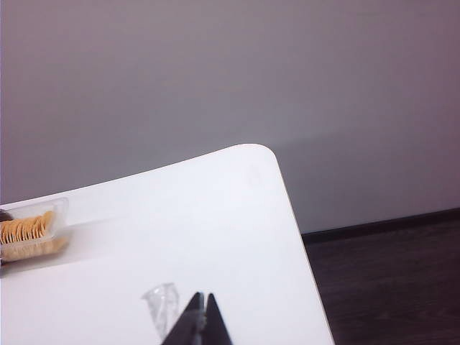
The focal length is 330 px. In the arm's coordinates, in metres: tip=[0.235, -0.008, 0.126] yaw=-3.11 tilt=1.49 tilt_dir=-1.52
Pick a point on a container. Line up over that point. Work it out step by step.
Container: pixel (32, 230)
Where the gripper would land: below the image
Gap right in the image ≈ -0.253 m
Gap up in the image ≈ 0.195 m
Image right, in the arm's axes = (cos(yaw), sin(yaw)) = (cos(-3.11), sin(-3.11)) = (-1.000, -0.032)
Image up, in the arm's axes = (-sin(yaw), cos(yaw)) = (0.032, -1.000)
Move = gap right · image right + gap up · image up = -0.253 · (-1.000, -0.032) + 0.195 · (0.032, -1.000) = (0.259, -0.187) m
New position = tip + move = (0.235, -0.008) + (0.259, -0.187) = (0.494, -0.195) m
Length of the move = √(0.259² + (-0.187)²) = 0.319 m
Lined up to begin with (within 0.02 m)? 0.319 ≥ 0.02, so no
